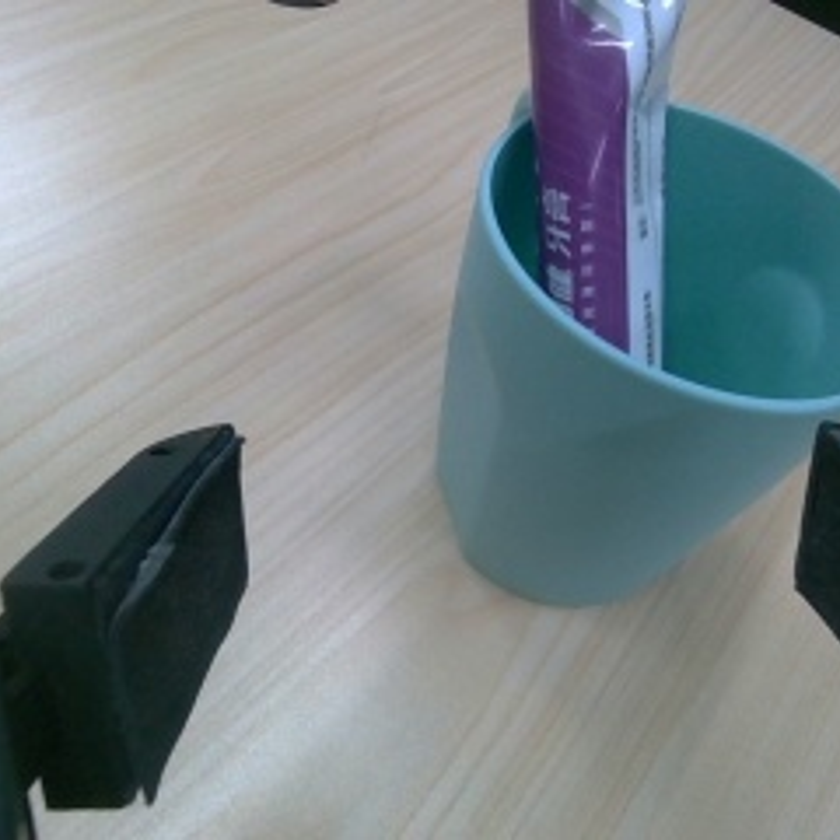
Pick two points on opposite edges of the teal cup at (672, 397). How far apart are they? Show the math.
True size ≈ 11.0 cm
Edge pixels: (644, 583), (716, 116)
Size in the image = √((716 - 644)² + (583 - 116)²) = 473 px
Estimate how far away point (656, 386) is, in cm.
11.9
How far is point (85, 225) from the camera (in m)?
0.253
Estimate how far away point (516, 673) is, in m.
0.191
